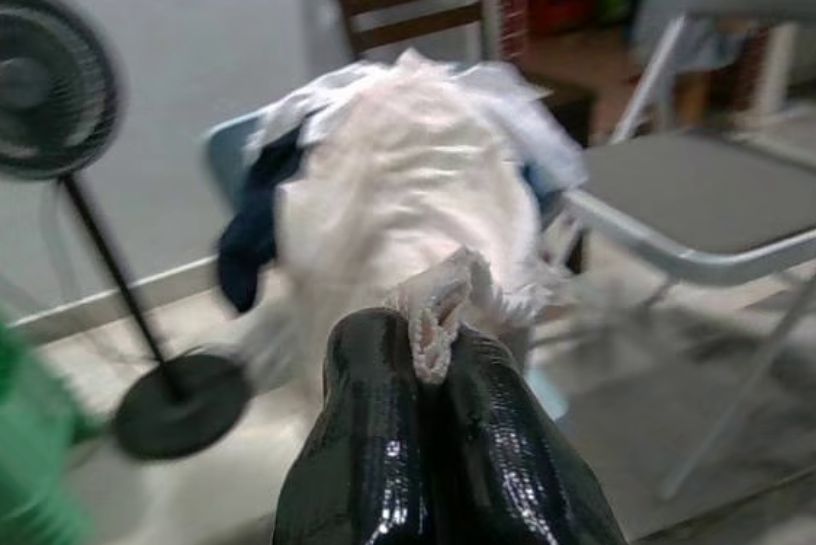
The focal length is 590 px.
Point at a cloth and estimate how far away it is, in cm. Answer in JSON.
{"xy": [249, 239], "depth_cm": 56.2}
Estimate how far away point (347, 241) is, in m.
0.482
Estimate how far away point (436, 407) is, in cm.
7.5
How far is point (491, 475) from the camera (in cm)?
6.0
